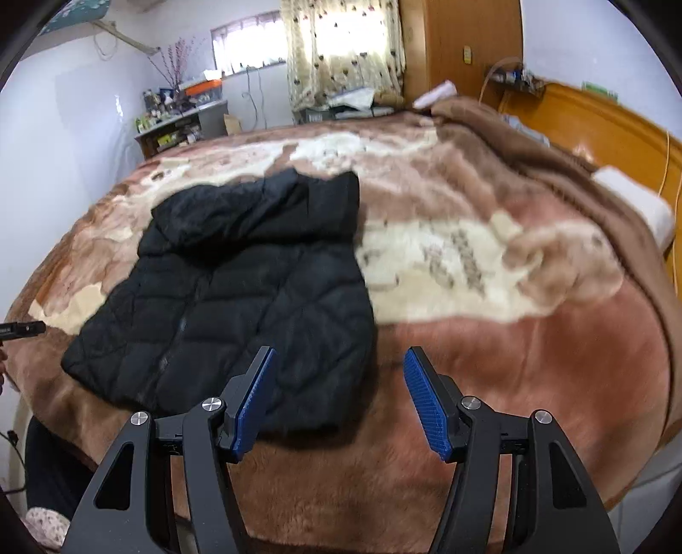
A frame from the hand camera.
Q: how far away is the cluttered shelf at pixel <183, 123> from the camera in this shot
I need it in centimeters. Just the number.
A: 151.2
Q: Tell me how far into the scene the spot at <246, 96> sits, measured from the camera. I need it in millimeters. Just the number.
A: 1596
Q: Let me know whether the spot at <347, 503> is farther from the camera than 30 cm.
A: no
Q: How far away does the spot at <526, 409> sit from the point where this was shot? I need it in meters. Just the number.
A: 0.209
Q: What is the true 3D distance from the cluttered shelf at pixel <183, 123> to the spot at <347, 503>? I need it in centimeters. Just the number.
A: 236.8
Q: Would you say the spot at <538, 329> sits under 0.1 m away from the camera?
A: no
